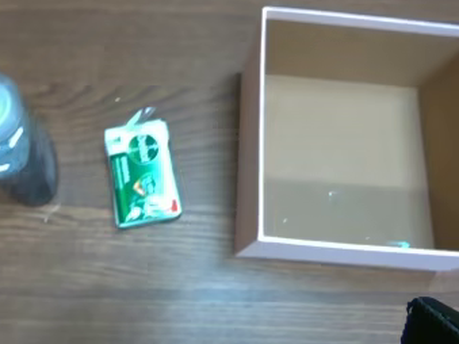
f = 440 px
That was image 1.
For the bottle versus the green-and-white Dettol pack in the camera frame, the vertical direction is up.
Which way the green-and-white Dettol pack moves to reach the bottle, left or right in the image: left.
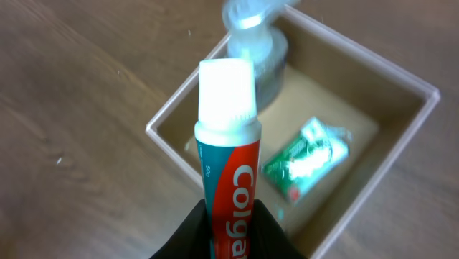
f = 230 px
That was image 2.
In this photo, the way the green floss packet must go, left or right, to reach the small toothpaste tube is left.
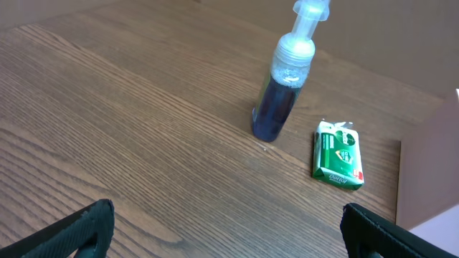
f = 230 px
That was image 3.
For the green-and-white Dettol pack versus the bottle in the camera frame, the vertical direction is down.
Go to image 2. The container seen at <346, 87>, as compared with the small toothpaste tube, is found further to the right in the image.
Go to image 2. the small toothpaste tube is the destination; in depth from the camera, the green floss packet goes closer
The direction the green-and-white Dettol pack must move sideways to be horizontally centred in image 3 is left.
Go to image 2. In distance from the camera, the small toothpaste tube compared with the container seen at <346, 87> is closer.
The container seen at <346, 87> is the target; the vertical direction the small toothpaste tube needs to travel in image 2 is up.
